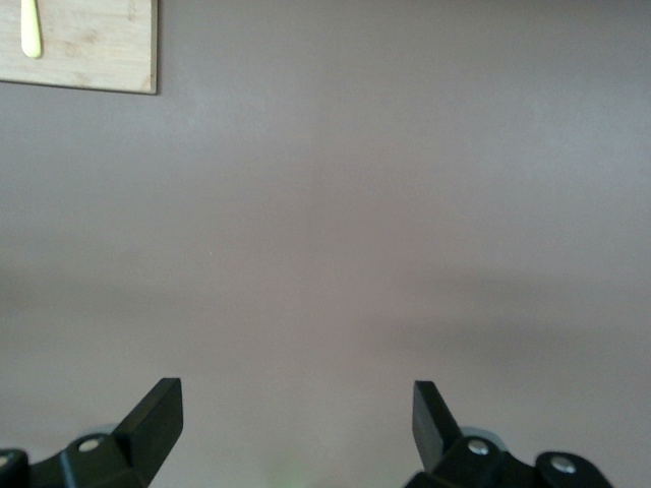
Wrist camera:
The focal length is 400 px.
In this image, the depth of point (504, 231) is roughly 56.3 cm.
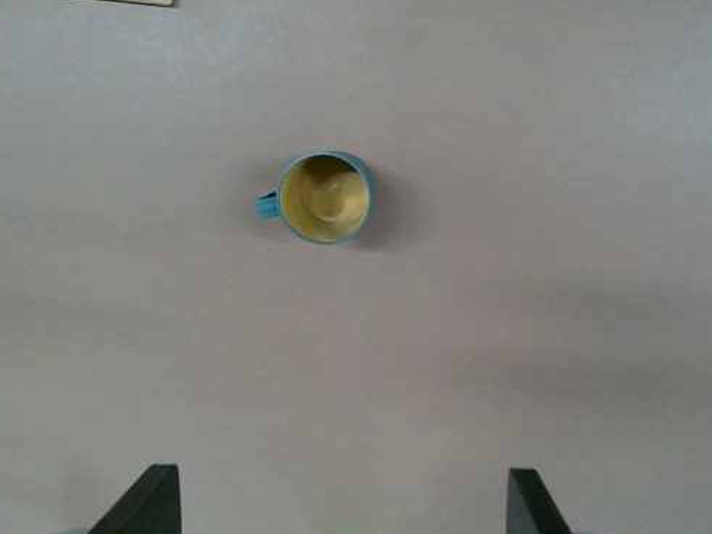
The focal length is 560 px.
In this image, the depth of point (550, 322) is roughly 60.3 cm.
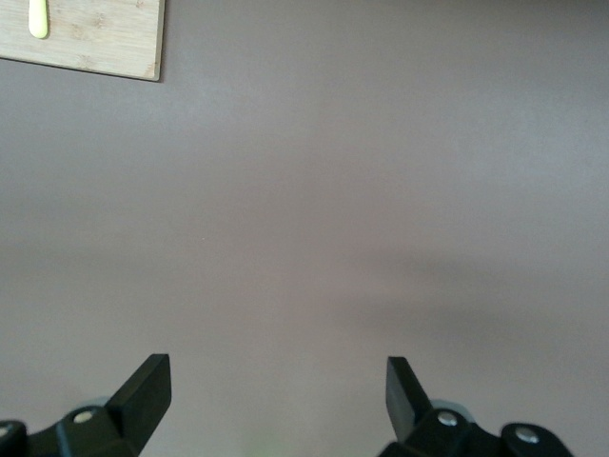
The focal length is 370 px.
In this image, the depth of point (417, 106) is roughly 52.3 cm.
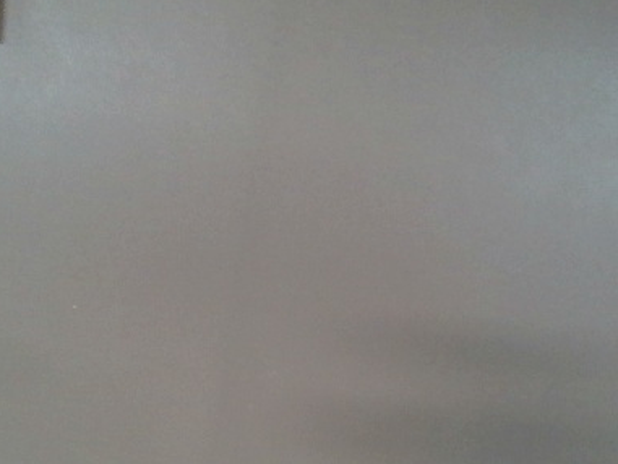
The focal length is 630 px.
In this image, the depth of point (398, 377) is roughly 57.4 cm.
